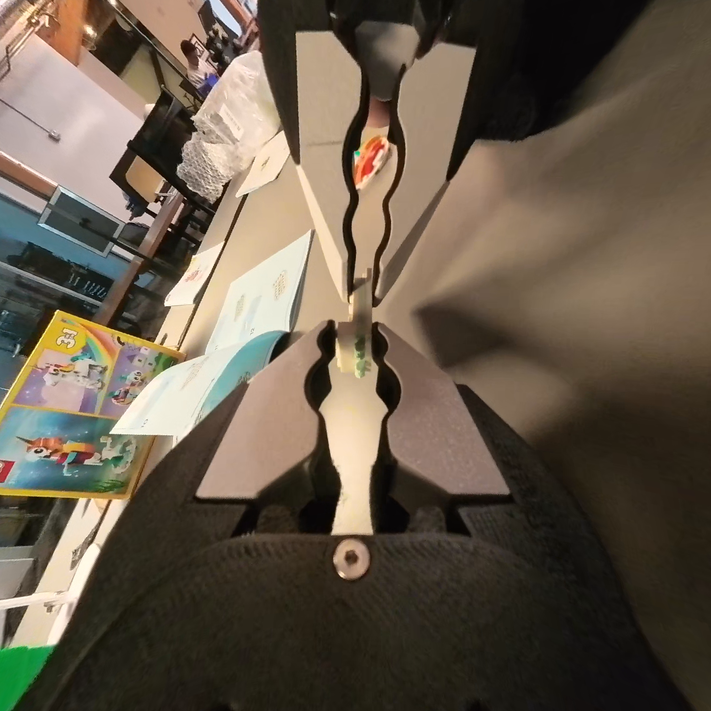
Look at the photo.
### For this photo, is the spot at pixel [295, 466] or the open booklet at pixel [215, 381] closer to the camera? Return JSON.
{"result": "spot at pixel [295, 466]"}

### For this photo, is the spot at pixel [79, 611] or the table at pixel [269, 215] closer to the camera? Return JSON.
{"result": "spot at pixel [79, 611]"}

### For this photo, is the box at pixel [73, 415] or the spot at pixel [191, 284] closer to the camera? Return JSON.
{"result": "box at pixel [73, 415]"}

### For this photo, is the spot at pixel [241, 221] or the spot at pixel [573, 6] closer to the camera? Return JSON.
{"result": "spot at pixel [573, 6]"}

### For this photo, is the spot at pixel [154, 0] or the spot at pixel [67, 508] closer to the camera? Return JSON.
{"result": "spot at pixel [67, 508]"}

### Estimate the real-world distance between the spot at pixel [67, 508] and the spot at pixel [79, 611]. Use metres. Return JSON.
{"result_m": 5.005}

